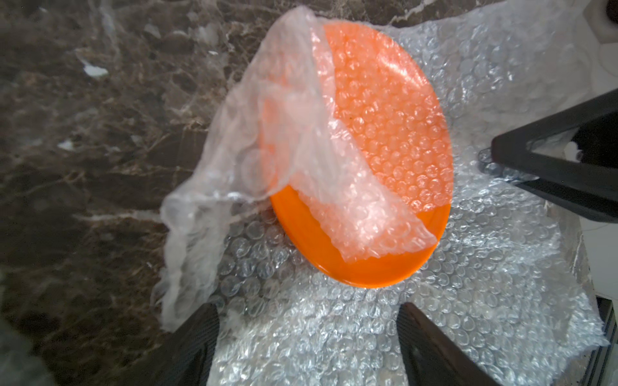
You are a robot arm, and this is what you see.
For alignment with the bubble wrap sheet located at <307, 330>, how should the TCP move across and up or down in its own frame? right: 0.1 centimetres, down: 3.4 centimetres
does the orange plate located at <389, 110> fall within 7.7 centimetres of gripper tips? nope
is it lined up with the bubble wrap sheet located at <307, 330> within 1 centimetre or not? nope
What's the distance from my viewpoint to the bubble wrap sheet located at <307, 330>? 12.4 centimetres
